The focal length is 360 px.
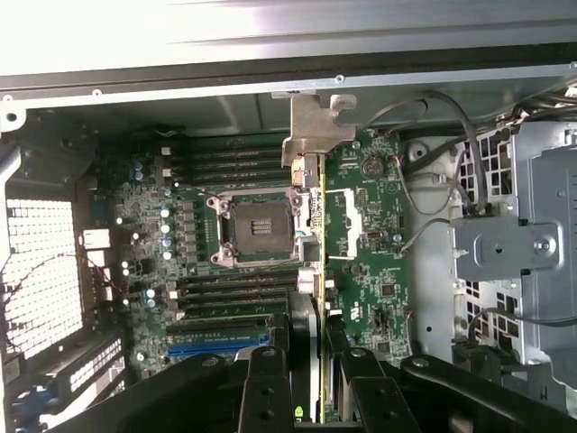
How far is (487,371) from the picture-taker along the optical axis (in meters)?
0.284

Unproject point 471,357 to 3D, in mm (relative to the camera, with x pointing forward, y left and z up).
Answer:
(285, -150, -111)

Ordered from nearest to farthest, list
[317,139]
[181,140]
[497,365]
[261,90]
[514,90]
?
[317,139]
[261,90]
[514,90]
[497,365]
[181,140]

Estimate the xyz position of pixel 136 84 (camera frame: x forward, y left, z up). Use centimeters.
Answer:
(20.0, 8.6, 7.7)

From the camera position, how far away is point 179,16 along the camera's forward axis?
1.187ft

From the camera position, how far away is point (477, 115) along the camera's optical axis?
1.085 ft

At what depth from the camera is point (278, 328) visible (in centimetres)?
13.2

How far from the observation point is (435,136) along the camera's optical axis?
369 mm

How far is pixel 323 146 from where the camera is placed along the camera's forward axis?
0.138 meters

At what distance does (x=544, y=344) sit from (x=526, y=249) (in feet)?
0.251

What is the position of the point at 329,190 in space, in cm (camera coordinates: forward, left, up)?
(35.1, -4.1, 3.0)

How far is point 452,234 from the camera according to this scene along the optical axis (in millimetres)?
276

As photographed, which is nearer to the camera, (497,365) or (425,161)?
(497,365)

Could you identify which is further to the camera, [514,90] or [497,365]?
[497,365]

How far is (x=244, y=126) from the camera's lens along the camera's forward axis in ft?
1.053

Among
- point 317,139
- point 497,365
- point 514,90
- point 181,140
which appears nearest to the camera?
point 317,139

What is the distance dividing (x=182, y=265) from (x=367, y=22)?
1.024 ft

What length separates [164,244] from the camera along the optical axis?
13.48 inches

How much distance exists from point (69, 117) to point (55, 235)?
0.313 ft

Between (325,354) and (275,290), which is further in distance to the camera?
(275,290)

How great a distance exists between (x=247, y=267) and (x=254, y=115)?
0.479 ft

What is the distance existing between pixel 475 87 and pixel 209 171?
0.236 m

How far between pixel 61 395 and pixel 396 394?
0.857 ft
